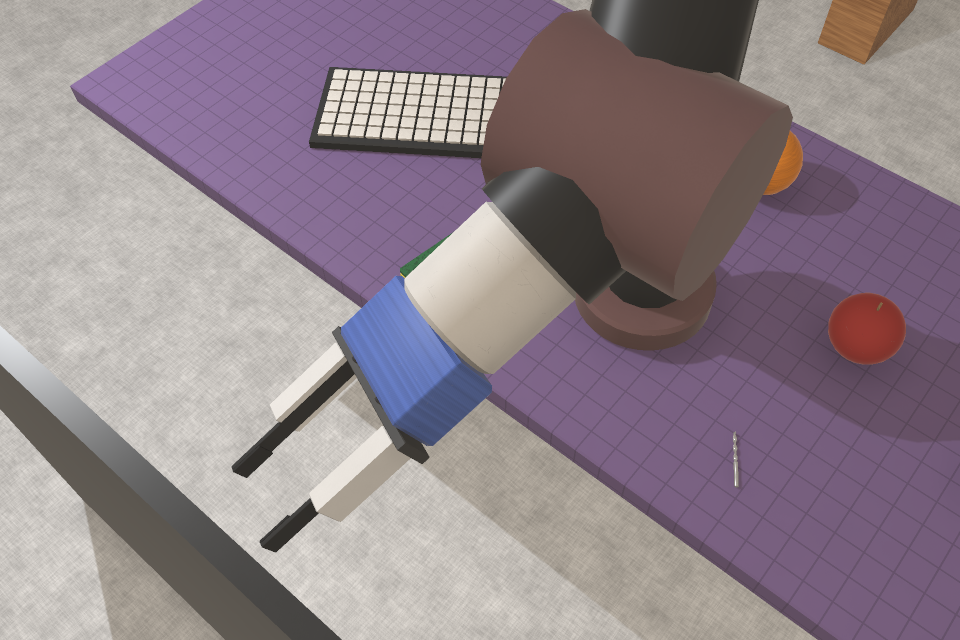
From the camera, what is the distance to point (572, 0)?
8.014 ft

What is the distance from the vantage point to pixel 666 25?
453 mm

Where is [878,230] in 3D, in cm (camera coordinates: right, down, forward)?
(43.6, -9.8, 102.6)

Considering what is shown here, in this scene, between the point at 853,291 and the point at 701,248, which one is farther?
the point at 853,291

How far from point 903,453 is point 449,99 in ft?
2.080

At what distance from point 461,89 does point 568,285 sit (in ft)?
2.333

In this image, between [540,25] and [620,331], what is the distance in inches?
19.80

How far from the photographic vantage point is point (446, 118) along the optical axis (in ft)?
3.643

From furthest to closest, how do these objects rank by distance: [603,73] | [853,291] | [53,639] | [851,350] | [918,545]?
[53,639]
[853,291]
[851,350]
[918,545]
[603,73]

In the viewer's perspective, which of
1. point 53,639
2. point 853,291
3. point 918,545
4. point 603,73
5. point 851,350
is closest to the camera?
point 603,73

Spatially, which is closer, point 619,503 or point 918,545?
point 918,545

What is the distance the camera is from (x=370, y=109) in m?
1.124

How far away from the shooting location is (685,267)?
452mm

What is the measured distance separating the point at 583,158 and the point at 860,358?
56.3 centimetres

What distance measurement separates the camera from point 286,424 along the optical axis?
53.5cm

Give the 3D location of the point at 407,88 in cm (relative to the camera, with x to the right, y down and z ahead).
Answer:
(-8.8, -28.2, 114.3)

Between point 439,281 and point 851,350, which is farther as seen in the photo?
point 851,350

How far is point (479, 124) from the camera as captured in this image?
1.107 meters

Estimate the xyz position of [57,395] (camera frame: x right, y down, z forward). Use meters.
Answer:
(-0.306, 0.055, 0.678)

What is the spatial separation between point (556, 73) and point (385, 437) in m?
0.201

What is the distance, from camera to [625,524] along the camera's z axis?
5.374 ft

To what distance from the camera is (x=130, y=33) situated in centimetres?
239.5

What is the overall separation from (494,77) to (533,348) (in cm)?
38.7
